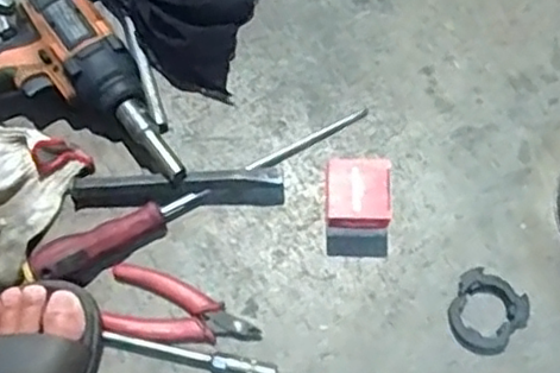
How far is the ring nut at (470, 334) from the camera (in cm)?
59.3
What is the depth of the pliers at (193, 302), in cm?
59.0
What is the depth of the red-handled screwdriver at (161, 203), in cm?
61.4
